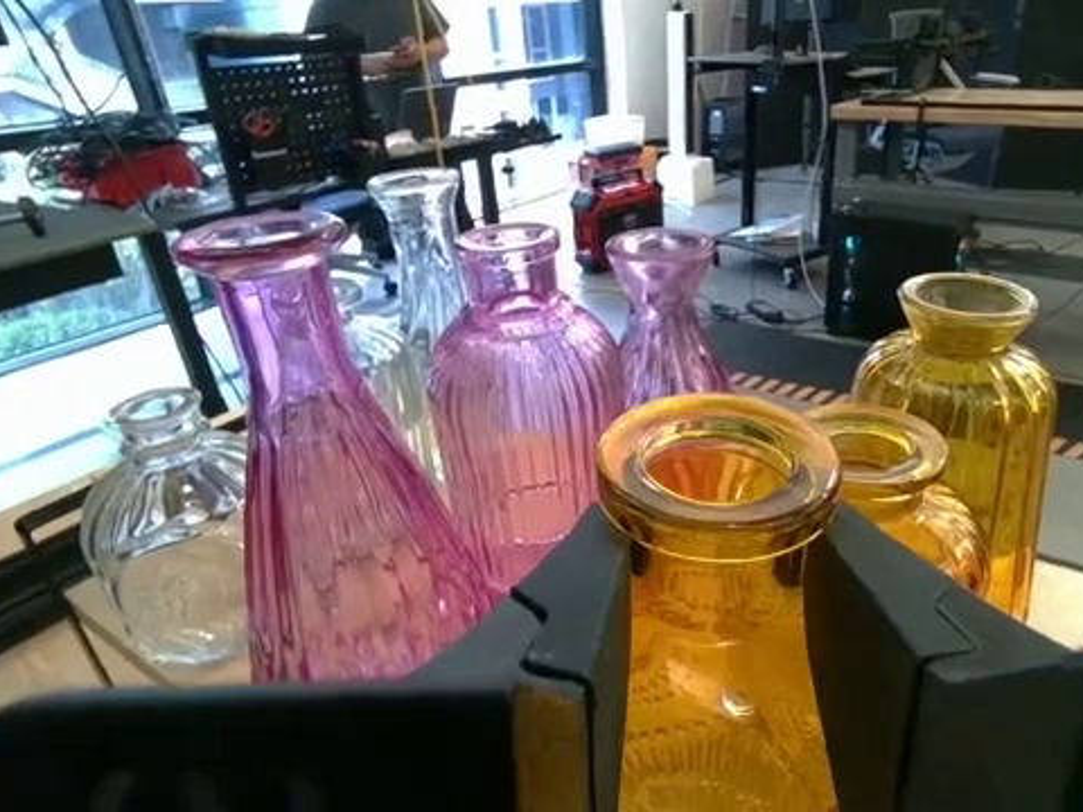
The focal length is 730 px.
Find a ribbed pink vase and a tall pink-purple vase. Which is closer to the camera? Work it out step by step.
Ribbed pink vase: at (659, 258), depth ≈ 24.8 cm
Tall pink-purple vase: at (524, 384), depth ≈ 21.5 cm
Compare the depths: 21.5 < 24.8
Answer: tall pink-purple vase
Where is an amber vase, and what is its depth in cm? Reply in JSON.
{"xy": [714, 463], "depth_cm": 10.4}
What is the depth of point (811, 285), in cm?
325.2
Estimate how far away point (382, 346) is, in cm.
27.6
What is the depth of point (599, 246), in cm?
354.9
